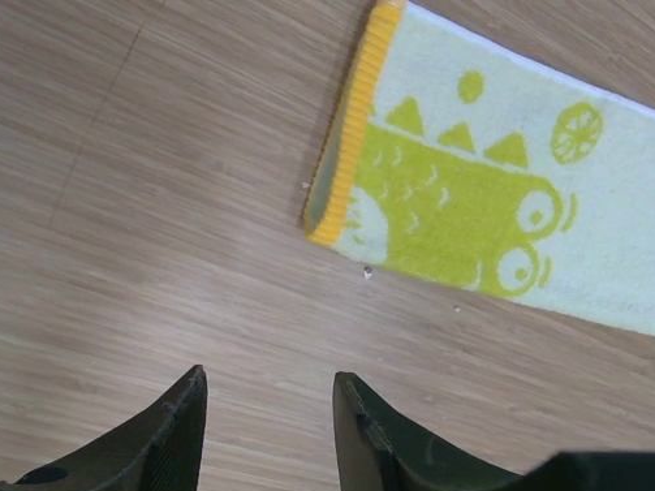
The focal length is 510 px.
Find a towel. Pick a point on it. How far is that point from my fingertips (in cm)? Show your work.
Where the fingertips would meet: at (273, 378), depth ≈ 14.9 cm
Towel: at (479, 169), depth ≈ 28.6 cm
Ahead = object depth − fingertip depth = 28.6 − 14.9 = 13.7 cm
Right of the fingertips ≈ 11.3 cm
Down from the fingertips ≈ -10.0 cm
Distance = √(ahead² + right² + down²) = √(13.7² + 11.3² + (-10.0)²) = 20.4 cm
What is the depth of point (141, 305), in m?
0.271
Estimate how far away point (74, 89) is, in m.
0.232
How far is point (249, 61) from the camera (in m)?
0.244
